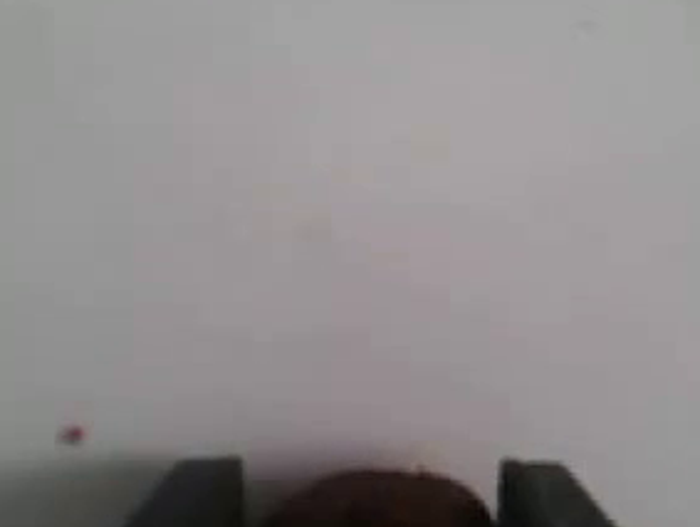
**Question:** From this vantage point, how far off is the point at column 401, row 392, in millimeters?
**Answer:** approx. 126 millimeters

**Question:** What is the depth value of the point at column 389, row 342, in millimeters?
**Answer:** approx. 125 millimeters

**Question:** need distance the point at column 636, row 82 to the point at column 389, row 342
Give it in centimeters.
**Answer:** approx. 3.7 centimeters

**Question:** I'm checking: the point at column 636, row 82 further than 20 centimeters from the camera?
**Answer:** no

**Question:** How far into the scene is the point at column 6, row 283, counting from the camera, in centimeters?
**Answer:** approx. 11.8 centimeters

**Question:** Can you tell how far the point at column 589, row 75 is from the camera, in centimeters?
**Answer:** approx. 12.3 centimeters

